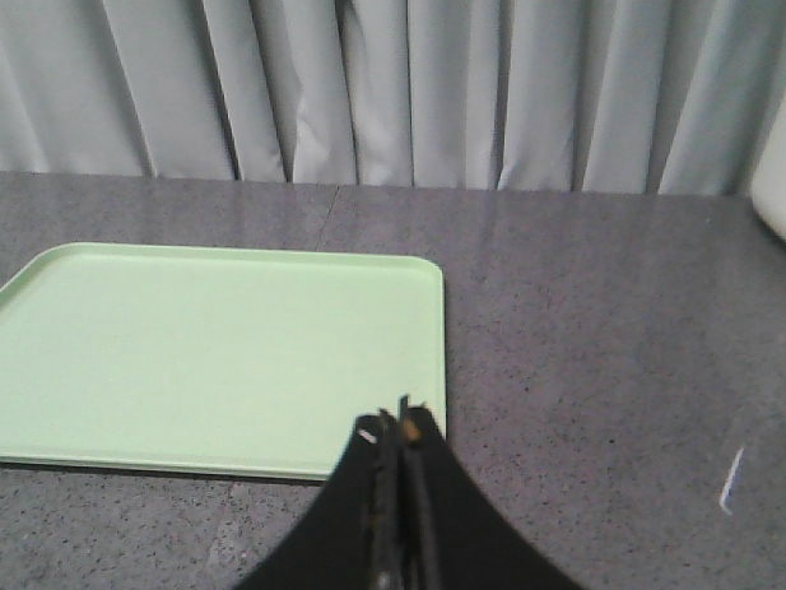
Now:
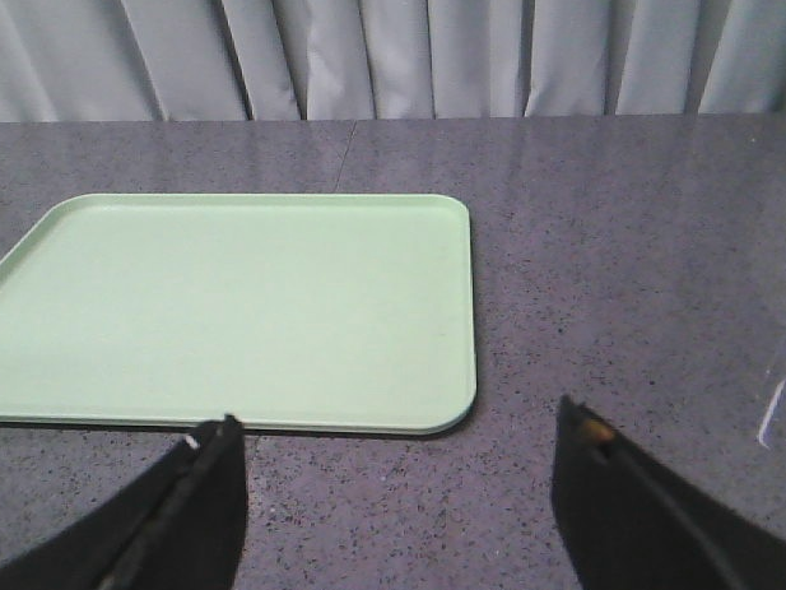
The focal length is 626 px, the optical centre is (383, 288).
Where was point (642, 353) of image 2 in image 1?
[603, 413]
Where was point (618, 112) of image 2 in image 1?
[584, 189]
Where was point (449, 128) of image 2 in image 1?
[426, 196]
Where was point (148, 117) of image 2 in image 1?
[138, 173]
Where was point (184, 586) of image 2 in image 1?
on the gripper
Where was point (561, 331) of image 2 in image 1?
[527, 390]
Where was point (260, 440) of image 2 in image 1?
[234, 486]
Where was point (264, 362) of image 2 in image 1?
[241, 410]
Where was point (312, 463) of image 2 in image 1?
[284, 510]
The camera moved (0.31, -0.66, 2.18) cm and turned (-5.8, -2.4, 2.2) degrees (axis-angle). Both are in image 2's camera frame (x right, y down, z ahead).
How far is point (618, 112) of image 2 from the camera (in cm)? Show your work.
Match in image 1: (584, 189)
Lens distortion: small
Without the rotation = (584, 189) rotated by (5.8, 2.4, -2.2) degrees = (613, 112)
Disparity in x = 613 - 618 = -5 px, too small to triangulate
Depth ≈ 71.2 cm
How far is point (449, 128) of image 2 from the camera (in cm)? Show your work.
Match in image 1: (426, 196)
Lens distortion: small
Without the rotation = (426, 196) rotated by (5.8, 2.4, -2.2) degrees = (449, 127)
Disparity in y = 127 - 128 = -1 px, too small to triangulate
Depth ≈ 70.4 cm
